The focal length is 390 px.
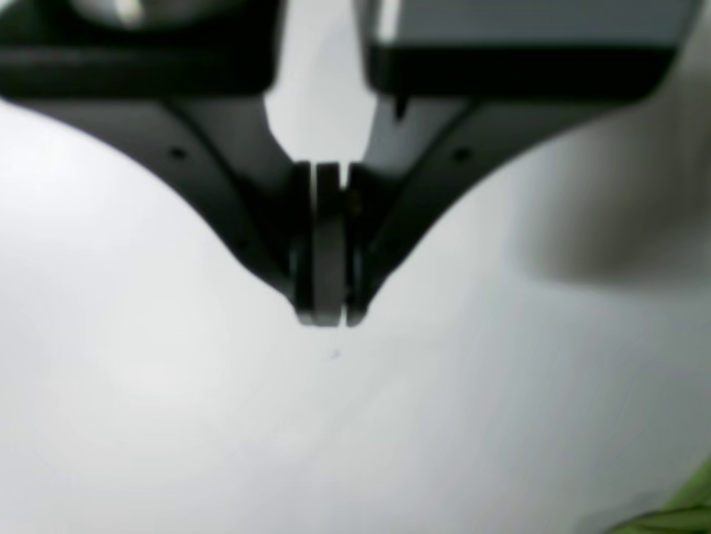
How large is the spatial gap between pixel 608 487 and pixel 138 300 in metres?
0.30

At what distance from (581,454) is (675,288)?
0.351 feet

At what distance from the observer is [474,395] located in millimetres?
239

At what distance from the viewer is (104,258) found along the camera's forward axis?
0.707 feet

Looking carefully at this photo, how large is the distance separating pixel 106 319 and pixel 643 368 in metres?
0.31

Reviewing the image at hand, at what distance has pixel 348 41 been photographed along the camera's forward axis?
197 mm

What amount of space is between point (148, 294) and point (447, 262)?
17.1 cm

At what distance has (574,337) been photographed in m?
0.23

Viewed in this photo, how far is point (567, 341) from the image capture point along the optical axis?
0.769 ft

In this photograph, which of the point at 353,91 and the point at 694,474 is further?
the point at 694,474

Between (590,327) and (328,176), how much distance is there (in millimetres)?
202

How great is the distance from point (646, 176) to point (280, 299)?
0.656 feet

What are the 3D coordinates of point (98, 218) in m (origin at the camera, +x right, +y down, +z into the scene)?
(-0.143, -0.027, 0.211)

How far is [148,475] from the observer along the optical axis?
0.793 feet

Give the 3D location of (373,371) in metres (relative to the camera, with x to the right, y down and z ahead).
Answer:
(0.011, 0.062, 0.234)

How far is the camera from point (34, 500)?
9.57 inches

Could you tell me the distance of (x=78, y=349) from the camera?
8.88 inches

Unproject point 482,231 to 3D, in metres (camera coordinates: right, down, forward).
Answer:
(0.068, -0.019, 0.220)

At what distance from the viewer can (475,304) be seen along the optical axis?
22.9 centimetres
